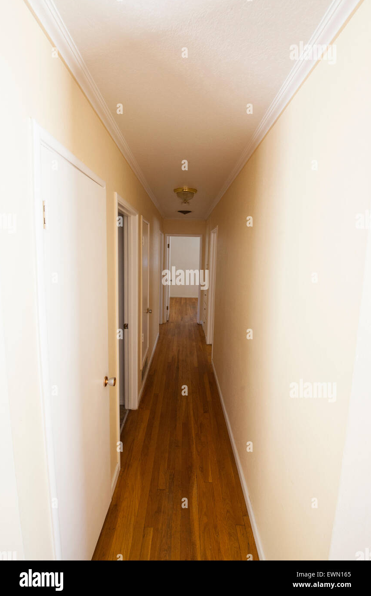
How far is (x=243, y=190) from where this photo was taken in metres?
2.41

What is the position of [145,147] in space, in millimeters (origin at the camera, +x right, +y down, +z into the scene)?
(-295, -1118, 2120)

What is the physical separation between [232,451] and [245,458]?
1.51 feet

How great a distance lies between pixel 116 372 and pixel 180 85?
1808 millimetres

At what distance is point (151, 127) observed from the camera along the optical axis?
1782 millimetres

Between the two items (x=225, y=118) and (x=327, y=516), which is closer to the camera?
(x=327, y=516)

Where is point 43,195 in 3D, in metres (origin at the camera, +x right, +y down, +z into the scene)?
(-0.47, -0.34, 0.94)

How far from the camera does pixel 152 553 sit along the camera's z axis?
162cm

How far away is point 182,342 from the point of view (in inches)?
223

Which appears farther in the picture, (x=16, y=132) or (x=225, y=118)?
(x=225, y=118)

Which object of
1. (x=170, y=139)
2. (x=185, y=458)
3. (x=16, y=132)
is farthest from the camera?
(x=185, y=458)

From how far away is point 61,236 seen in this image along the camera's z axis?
1099 millimetres

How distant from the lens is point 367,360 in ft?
2.54

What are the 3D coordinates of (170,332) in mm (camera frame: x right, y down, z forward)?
(-329, 754, 6386)

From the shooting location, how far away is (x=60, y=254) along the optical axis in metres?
1.09

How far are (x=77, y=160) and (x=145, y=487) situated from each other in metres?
2.17

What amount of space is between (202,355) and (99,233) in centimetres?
372

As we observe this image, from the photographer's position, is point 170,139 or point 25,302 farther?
point 170,139

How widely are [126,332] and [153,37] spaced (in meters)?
2.49

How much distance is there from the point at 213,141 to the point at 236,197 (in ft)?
2.63

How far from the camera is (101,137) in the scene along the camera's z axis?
5.26 ft

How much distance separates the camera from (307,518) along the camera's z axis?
41.9 inches

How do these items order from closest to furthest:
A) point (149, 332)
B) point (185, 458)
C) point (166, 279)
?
point (185, 458) < point (149, 332) < point (166, 279)
